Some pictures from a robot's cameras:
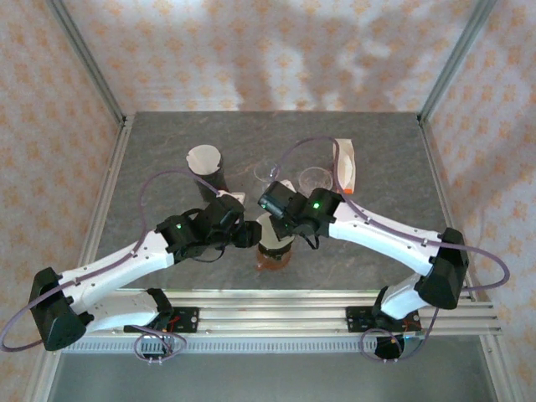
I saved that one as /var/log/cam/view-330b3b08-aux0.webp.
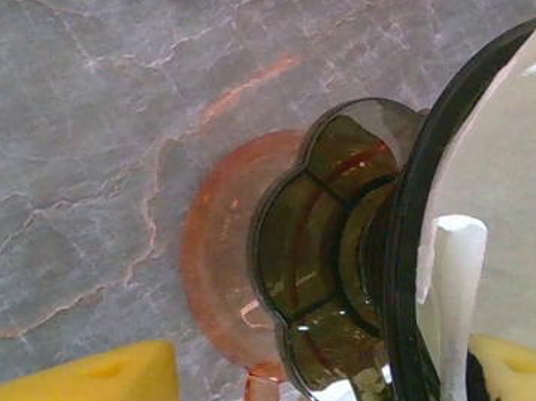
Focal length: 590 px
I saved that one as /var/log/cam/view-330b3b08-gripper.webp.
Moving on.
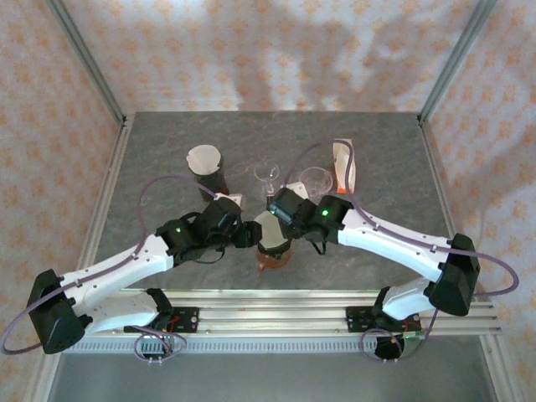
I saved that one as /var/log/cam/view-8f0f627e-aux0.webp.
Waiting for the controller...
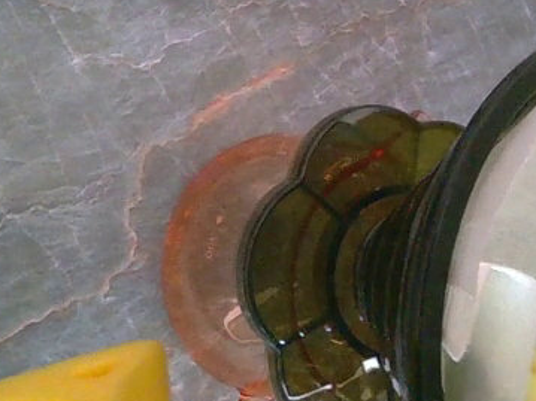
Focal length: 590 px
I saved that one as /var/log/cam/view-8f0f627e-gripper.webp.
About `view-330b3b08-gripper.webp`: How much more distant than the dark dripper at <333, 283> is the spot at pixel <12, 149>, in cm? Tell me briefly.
Around 6.0cm deeper.

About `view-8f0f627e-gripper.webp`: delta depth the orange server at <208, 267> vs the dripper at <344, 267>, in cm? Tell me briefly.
Estimated 8.1cm.

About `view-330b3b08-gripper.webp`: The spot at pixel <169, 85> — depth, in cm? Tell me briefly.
About 24.6cm.

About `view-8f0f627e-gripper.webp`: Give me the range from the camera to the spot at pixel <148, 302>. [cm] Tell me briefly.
Looks like 23.1cm.

